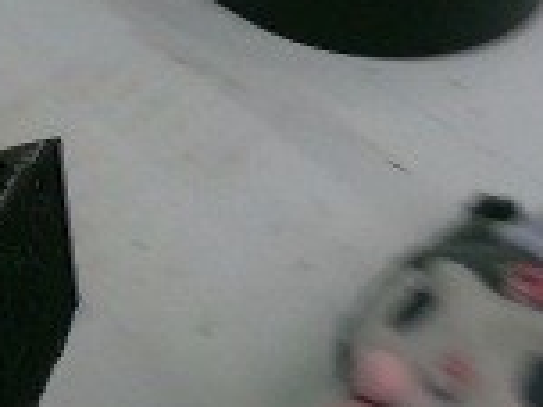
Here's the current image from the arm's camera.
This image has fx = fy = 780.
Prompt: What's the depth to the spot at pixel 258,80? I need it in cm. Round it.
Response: Around 26 cm.

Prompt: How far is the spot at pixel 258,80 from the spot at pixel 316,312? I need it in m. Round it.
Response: Close to 0.09 m.

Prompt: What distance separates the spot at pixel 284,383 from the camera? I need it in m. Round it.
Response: Maybe 0.18 m.

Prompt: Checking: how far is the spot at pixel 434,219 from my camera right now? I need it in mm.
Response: It's about 223 mm away.

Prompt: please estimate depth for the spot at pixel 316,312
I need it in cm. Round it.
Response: 20 cm, roughly.

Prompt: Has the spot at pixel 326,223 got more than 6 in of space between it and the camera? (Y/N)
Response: Y

